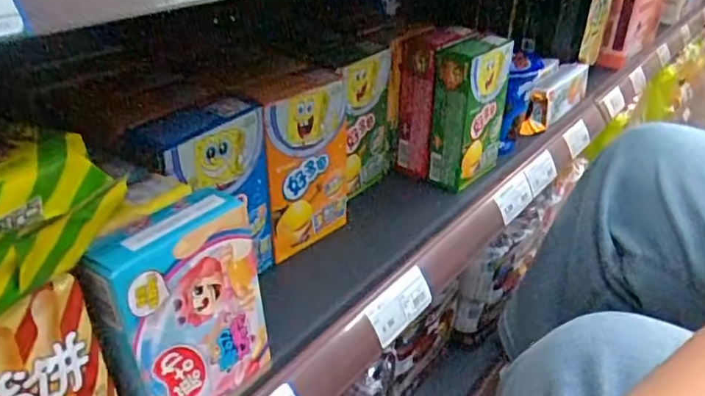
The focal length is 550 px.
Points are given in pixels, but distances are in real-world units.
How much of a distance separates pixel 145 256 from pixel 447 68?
35.7 centimetres

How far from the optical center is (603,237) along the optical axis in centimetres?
52.9

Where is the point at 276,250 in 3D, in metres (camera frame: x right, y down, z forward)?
(-0.066, 0.046, 0.492)

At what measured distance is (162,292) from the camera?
0.294m

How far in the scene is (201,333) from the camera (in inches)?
12.84

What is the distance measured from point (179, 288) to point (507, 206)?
41.9 cm

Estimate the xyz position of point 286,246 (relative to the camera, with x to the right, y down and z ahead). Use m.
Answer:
(-0.058, 0.043, 0.498)

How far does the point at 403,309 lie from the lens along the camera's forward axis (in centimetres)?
47.8

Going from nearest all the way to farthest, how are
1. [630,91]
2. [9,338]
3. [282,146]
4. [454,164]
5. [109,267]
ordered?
[9,338] → [109,267] → [282,146] → [454,164] → [630,91]

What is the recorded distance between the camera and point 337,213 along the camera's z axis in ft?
1.757

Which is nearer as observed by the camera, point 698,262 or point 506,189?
point 698,262

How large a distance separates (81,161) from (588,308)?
51.8cm

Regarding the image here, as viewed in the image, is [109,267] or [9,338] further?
[109,267]

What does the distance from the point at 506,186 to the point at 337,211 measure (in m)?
0.215

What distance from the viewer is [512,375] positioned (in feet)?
1.085

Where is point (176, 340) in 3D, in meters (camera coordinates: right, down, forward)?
(-0.097, 0.079, 0.313)

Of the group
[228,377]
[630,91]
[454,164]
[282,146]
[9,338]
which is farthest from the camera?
[630,91]

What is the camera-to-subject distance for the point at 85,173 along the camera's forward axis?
23.7cm

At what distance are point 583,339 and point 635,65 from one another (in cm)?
85.9

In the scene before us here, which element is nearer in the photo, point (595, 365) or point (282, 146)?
point (595, 365)

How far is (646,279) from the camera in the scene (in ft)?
1.639

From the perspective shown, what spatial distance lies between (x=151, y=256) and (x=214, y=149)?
0.119m

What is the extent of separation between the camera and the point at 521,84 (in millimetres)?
624
